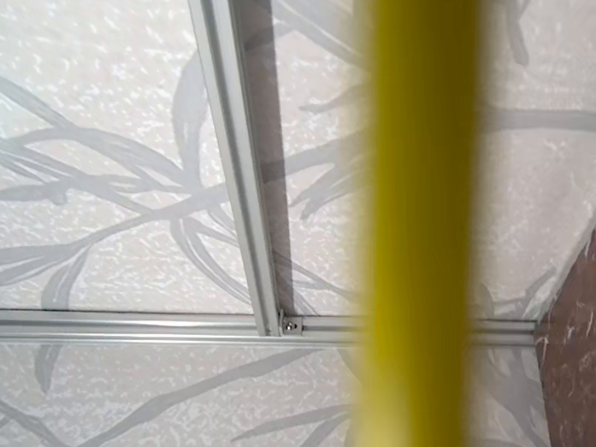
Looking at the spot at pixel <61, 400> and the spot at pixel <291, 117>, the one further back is the spot at pixel <61, 400>.
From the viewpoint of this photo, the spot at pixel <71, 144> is 654 mm away.
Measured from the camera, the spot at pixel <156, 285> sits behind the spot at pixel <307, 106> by 258 mm.
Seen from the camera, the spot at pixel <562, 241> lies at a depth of 685 mm.
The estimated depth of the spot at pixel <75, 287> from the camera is 853 mm.
